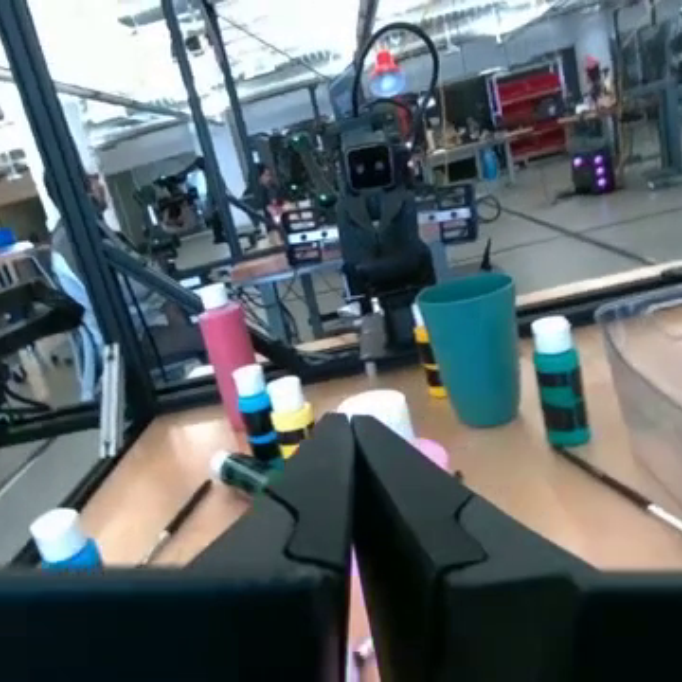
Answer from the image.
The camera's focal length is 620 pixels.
Lateral shift needed to align the end effector with the small green paint bottle seen at x=557, y=362?
Answer: 7.4 inches to the right
Is the gripper going to be short of the small green paint bottle seen at x=557, y=362 even after moving 8 inches in the direction it points?
Answer: yes
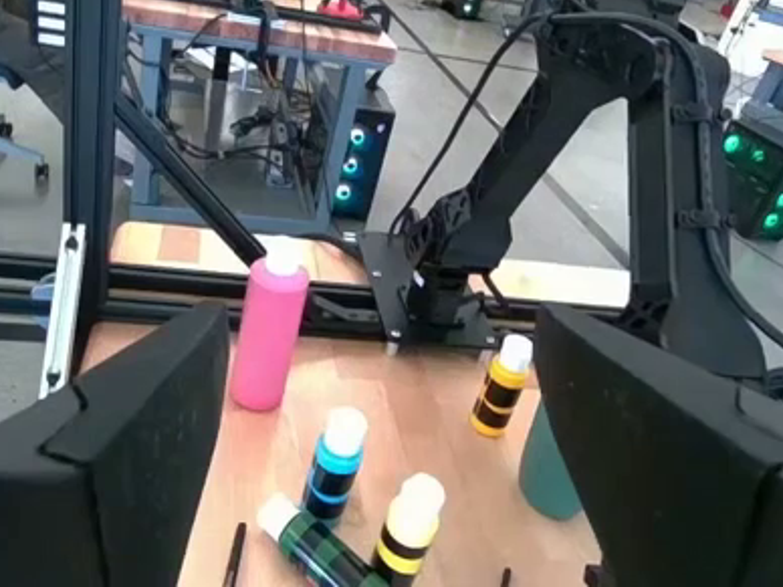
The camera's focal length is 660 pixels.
Lateral shift needed to align the end effector with the pink bottle seen at x=279, y=277?
Answer: 2.0 inches to the left
Is the gripper going to be short of the pink bottle seen at x=279, y=277 even after moving 20 inches in the direction it points?
Answer: no
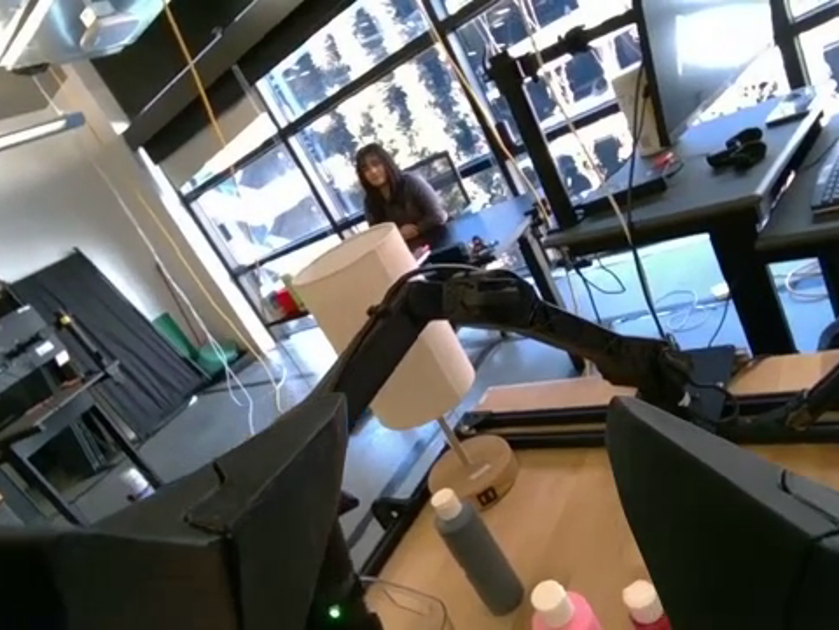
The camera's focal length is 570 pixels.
Lateral shift needed to align the end effector with the white cap seen at x=551, y=602?
Answer: 3.5 inches to the right
Is the gripper going to be short of the white cap seen at x=551, y=602 even after moving 4.1 inches in the direction it points?
Answer: yes
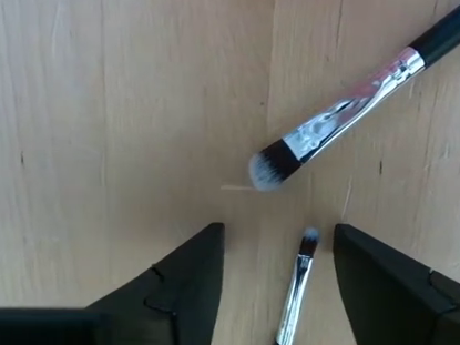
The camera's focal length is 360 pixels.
Lateral shift needed to align the end effector with the dark handle seen at x=445, y=43?
Answer: 1.5 inches to the right
